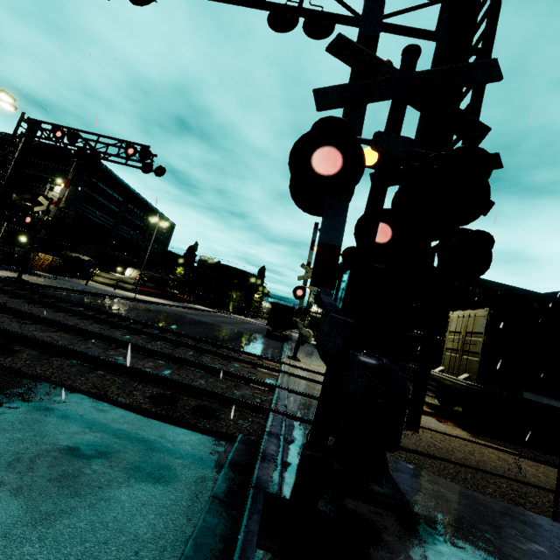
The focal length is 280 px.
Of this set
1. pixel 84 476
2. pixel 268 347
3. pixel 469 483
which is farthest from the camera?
pixel 268 347

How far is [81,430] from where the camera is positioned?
366 cm

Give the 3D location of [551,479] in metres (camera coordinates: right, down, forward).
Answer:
(5.82, 4.28, 6.00)

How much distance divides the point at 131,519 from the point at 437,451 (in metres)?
5.77

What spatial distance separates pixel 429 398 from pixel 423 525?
14.3 m

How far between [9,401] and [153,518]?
2.91 meters

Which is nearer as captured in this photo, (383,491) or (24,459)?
(24,459)

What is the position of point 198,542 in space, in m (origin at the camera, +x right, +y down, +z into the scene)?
(-0.70, 2.23, 2.38)

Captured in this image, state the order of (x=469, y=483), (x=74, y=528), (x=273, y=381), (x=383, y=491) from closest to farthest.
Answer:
(x=74, y=528), (x=383, y=491), (x=469, y=483), (x=273, y=381)

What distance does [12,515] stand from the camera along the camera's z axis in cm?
224

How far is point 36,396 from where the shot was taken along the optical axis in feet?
13.7

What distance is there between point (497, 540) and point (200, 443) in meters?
3.89

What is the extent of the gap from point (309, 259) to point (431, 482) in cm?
1181

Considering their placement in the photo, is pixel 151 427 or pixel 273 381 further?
pixel 273 381

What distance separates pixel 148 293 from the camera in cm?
3756

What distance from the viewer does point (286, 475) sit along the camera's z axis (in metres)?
3.43

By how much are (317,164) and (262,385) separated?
20.6ft

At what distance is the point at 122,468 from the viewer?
10.3ft

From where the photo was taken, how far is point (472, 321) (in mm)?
10664

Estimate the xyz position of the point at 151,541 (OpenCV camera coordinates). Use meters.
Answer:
(-1.08, 2.20, 2.36)

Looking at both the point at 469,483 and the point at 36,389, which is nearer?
the point at 36,389

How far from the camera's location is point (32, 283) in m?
16.5

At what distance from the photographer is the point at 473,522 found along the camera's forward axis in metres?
3.54
